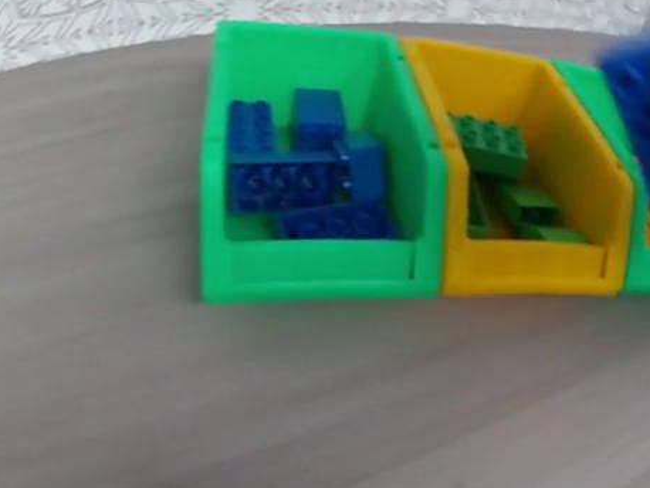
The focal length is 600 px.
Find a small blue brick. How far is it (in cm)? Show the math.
Position in the image: (320, 117)
Endpoints: (294, 119), (344, 119)
Apparent size = 344 - 294 = 50 px
True size ≈ 3.2 cm
Distance = focal length × true size / apparent size = 600 × 3.2 / 50 = 38.4 cm
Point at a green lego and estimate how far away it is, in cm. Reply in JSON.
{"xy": [493, 146], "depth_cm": 36.6}
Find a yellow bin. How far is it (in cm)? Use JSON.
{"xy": [461, 81], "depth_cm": 39.4}
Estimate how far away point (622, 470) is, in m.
0.30
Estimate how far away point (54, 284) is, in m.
0.29
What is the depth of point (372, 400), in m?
0.29
